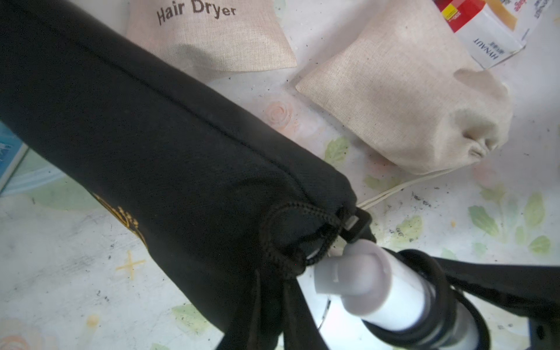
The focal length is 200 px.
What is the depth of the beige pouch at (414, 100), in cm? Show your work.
True size: about 17.6 cm
Edge pixels: (358, 38), (471, 163)
Size in pixels = sqrt((471 - 358)^2 + (163 - 38)^2) = 169 px
Distance = focal length * true size / size in pixels = 200 * 17.6 / 169 = 20.8 cm
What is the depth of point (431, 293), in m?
0.100
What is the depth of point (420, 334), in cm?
9.5
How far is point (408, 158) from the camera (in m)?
0.220
